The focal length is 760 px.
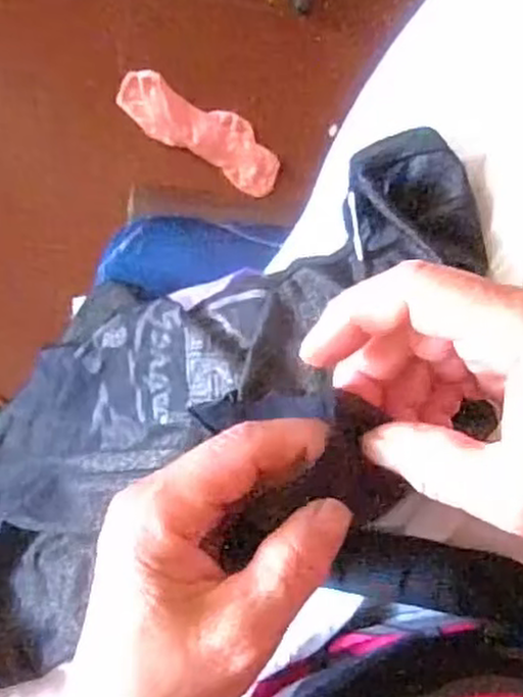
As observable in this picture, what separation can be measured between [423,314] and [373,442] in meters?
0.047

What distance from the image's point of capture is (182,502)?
0.756 ft

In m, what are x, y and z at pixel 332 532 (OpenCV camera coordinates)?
(0.023, 0.061, 0.243)

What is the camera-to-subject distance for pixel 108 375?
380mm

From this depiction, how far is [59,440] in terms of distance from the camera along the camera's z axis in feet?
1.350

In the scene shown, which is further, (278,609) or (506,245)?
(506,245)

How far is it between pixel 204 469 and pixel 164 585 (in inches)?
1.44

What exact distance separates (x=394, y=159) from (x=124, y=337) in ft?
0.489

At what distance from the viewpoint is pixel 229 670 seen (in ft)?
0.714

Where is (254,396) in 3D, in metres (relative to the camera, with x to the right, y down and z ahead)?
(-0.002, 0.021, 0.325)

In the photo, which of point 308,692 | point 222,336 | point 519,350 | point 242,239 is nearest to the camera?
point 519,350

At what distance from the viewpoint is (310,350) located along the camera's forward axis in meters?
0.234

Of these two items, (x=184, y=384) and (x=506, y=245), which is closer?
(x=506, y=245)

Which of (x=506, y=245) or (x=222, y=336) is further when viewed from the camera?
(x=222, y=336)

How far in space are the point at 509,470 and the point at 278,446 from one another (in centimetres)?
7.1

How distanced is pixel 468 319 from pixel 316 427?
5.9cm

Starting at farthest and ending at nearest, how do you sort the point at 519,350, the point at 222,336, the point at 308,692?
1. the point at 222,336
2. the point at 308,692
3. the point at 519,350

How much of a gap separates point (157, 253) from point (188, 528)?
26.5 cm

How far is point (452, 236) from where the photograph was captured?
32.2 centimetres

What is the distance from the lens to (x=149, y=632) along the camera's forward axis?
0.220m

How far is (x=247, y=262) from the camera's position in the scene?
1.559 ft

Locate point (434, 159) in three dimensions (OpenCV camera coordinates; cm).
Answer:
(7.2, -7.6, 32.1)

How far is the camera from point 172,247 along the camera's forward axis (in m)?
0.472
